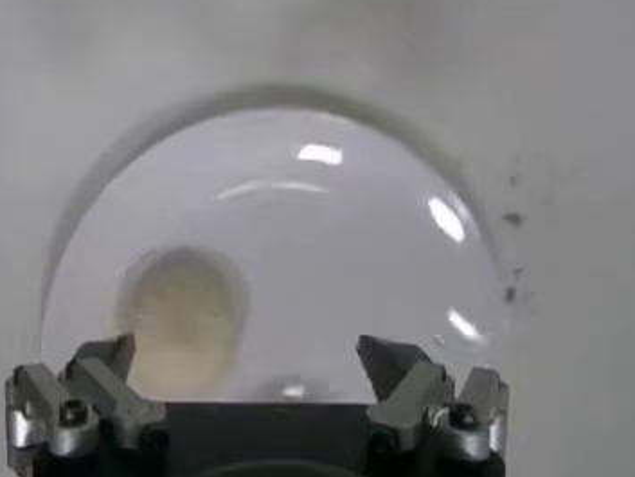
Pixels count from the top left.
Tell me the distance between pixel (x=146, y=323) and pixel (x=509, y=18). In cm, please. Just the number. 34.8
Tell me the distance from the camera to pixel (x=146, y=323). In cm, please. Just the number. 38.7
Is the distance from the camera to pixel (x=272, y=463) smaller than the distance from the camera to pixel (x=590, y=405)? True or false? true
Please tell me whether pixel (x=617, y=116) or pixel (x=213, y=222) is farther from the camera. pixel (x=617, y=116)
Judging from the image, how far is pixel (x=213, y=222) from pixel (x=272, y=463)? In cm, please. Just the number. 27.0
